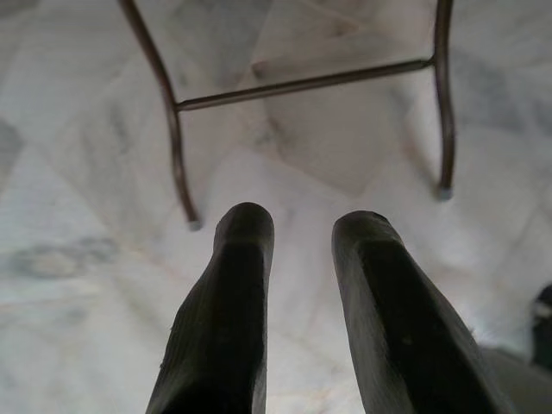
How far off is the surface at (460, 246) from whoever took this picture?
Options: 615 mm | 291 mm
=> 615 mm
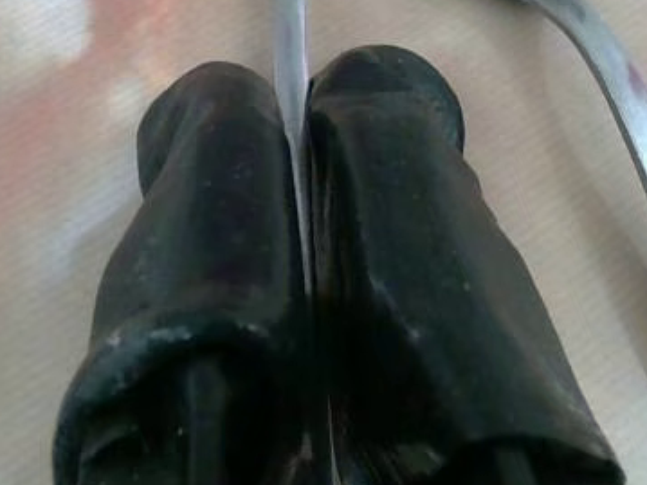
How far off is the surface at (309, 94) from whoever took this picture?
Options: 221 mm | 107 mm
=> 107 mm
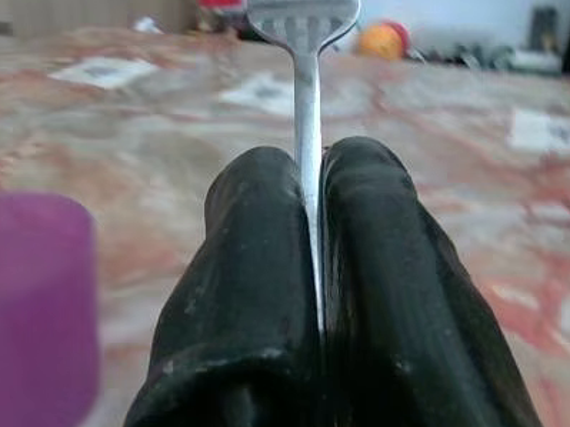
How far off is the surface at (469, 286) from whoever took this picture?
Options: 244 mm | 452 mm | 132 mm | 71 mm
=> 71 mm
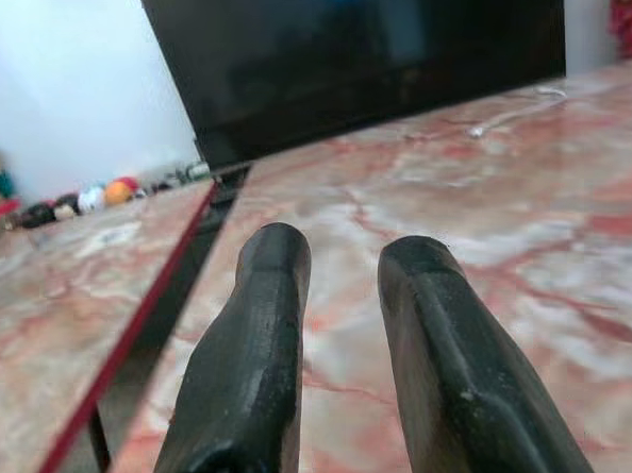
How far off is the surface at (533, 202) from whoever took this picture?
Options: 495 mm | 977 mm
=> 495 mm
